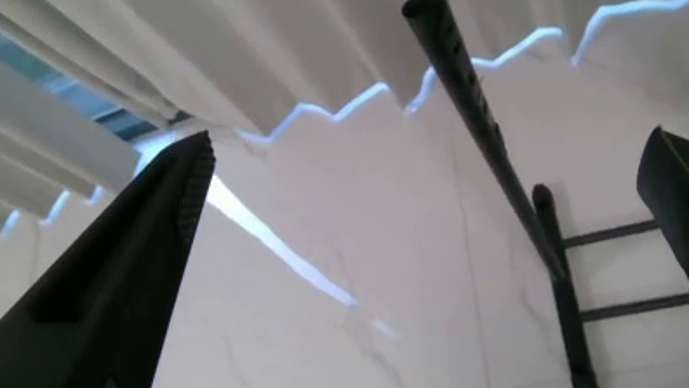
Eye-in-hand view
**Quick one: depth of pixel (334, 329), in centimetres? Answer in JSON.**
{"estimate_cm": 121.7}

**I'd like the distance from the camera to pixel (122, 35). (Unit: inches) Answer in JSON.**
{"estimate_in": 51.9}

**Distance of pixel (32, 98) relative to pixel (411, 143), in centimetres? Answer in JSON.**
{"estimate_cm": 97.3}

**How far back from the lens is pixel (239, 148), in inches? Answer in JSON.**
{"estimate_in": 62.7}

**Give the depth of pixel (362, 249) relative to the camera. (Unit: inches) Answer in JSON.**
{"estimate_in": 50.1}

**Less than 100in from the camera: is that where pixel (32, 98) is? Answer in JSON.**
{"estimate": true}

